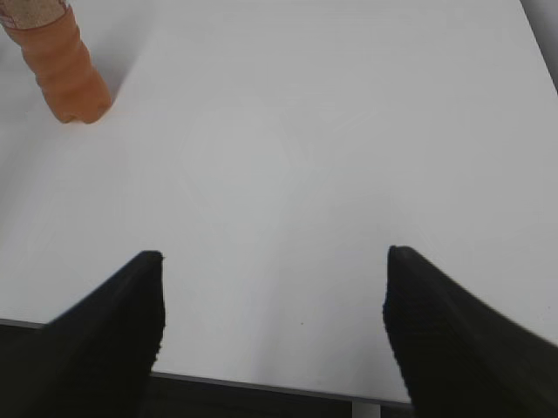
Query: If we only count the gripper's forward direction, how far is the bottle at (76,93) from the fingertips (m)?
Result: 0.340
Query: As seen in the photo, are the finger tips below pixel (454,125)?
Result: yes
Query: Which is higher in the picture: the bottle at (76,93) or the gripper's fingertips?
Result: the bottle at (76,93)
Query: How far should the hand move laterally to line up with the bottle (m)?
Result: 0.194 to the left
